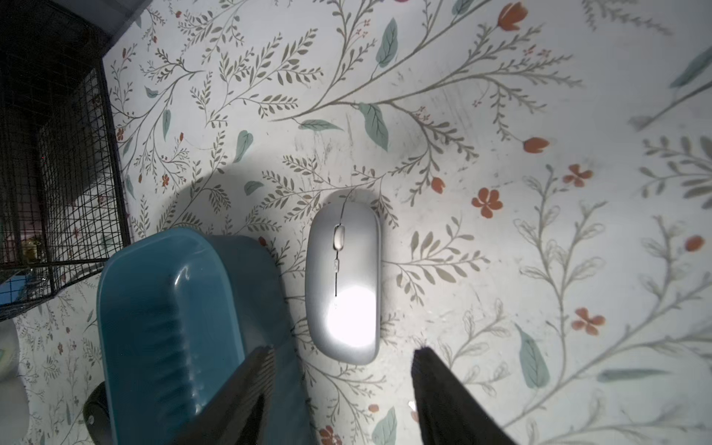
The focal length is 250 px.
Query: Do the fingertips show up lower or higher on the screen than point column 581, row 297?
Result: lower
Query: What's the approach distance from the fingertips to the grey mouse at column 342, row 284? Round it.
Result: 7 cm
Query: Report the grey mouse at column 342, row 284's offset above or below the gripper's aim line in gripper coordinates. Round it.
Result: 3 cm down
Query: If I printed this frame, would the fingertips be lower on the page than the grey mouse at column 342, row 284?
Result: yes
